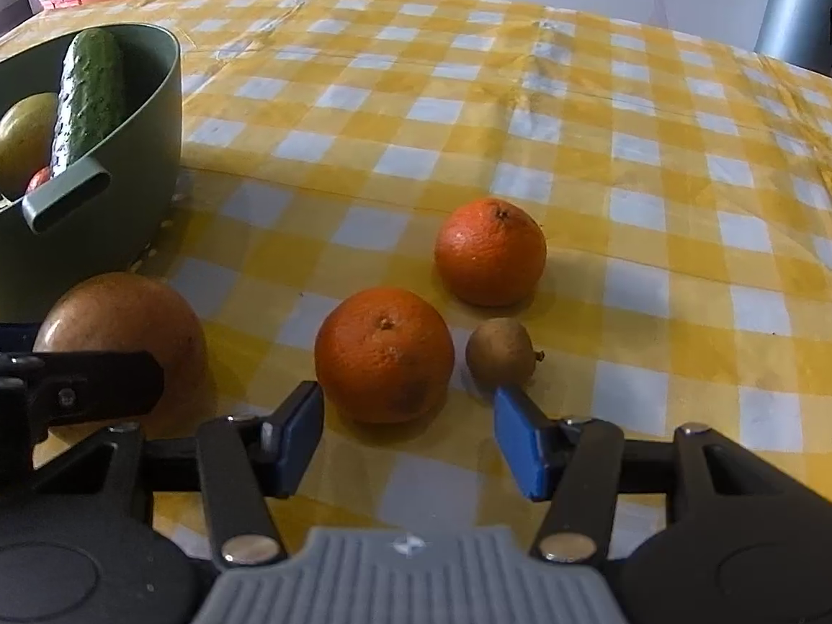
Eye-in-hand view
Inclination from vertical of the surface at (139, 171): 14 degrees
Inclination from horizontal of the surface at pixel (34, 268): 75 degrees
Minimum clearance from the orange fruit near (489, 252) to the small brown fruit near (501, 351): 1.8 centimetres
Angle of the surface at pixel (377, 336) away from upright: 80 degrees
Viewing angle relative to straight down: 38 degrees
